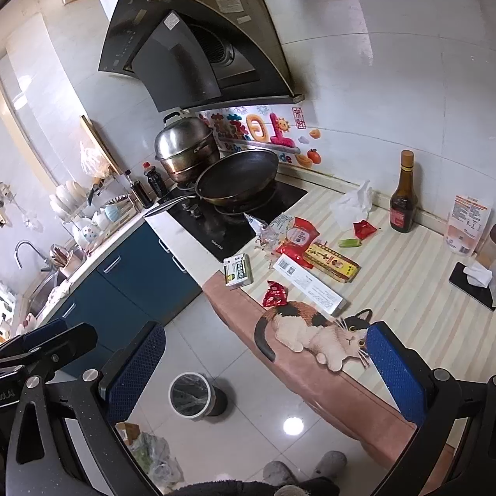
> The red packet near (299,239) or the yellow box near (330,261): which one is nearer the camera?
yellow box
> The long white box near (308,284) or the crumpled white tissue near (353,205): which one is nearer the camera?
long white box
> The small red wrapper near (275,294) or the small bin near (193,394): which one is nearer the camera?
small red wrapper
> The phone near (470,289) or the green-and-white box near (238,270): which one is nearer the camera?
phone
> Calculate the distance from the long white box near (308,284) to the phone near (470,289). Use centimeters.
39.4
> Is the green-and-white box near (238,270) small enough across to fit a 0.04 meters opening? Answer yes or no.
No.
